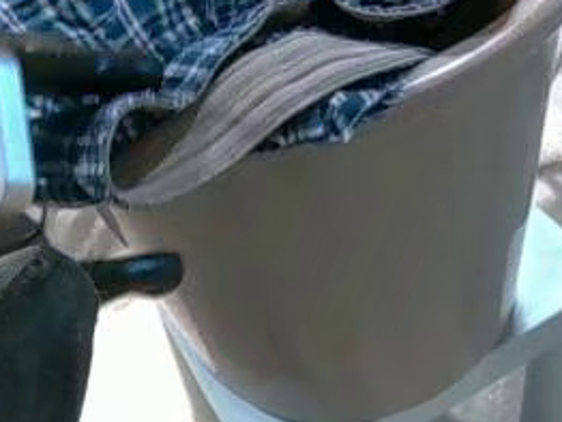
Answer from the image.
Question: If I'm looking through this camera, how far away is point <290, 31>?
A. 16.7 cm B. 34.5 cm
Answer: B

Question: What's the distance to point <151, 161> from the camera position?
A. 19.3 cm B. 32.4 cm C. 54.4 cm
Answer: B

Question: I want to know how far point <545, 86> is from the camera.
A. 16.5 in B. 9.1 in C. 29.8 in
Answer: A

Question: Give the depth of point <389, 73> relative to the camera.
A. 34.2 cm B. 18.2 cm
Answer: A

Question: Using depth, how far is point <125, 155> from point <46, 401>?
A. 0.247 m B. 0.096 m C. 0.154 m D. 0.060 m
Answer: A

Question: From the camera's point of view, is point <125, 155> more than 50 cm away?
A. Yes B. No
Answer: B

